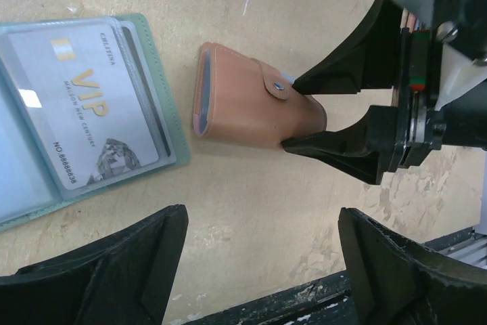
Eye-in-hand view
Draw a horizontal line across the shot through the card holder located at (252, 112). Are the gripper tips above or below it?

below

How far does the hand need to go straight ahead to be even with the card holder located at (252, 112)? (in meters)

0.085

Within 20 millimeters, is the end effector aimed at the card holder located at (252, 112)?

yes

